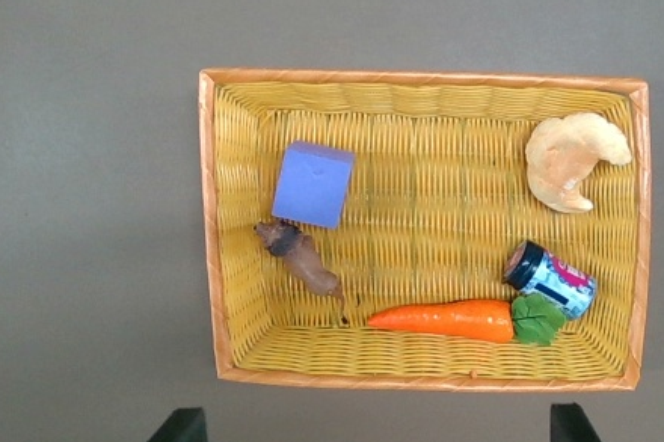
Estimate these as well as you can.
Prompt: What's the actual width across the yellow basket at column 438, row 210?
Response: 39.5 centimeters

